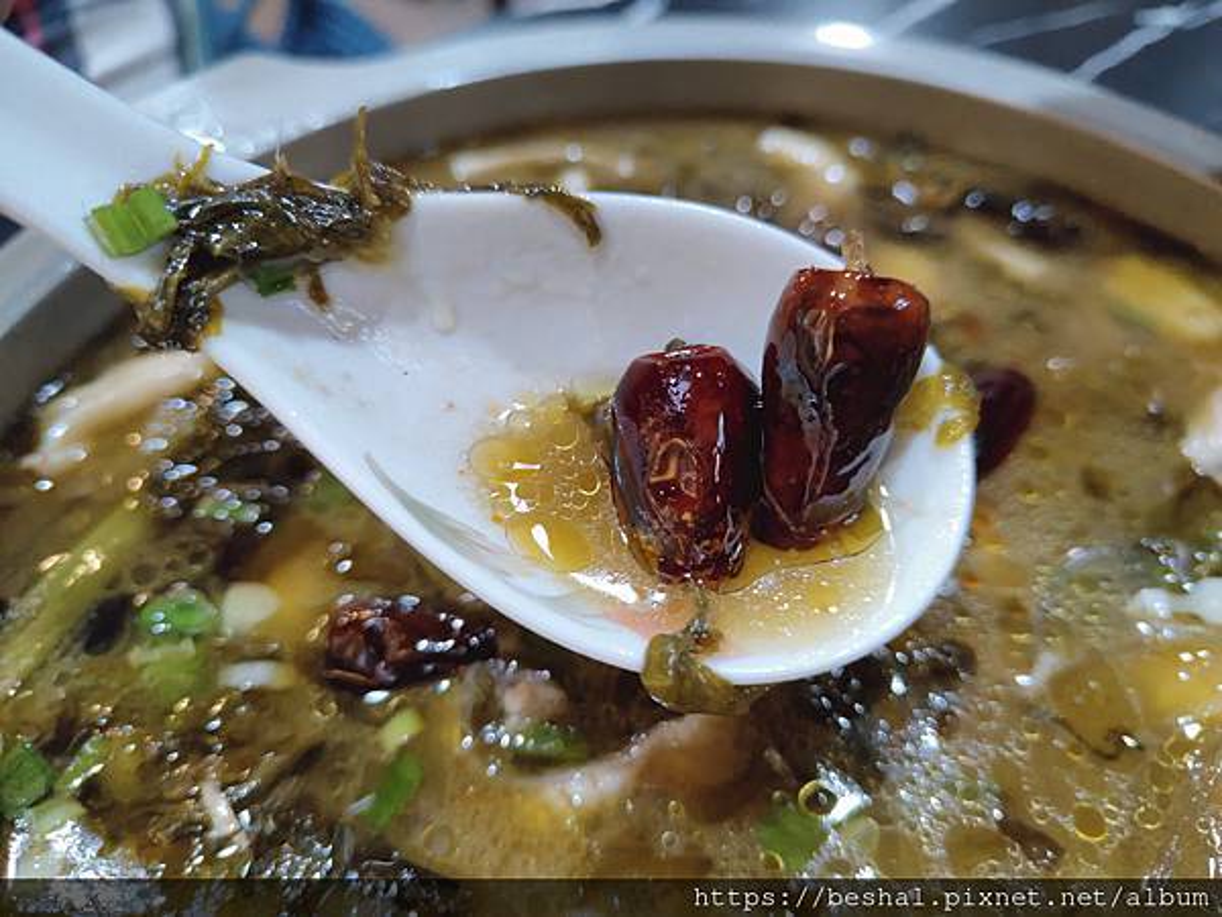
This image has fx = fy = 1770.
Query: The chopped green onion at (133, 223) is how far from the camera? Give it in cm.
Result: around 16.2 centimetres
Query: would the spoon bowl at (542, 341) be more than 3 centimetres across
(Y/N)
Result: Y
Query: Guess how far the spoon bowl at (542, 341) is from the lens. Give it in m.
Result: around 0.177 metres
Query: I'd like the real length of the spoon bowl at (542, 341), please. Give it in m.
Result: around 0.074 metres
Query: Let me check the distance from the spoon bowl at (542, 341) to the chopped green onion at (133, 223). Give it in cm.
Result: around 4.1 centimetres
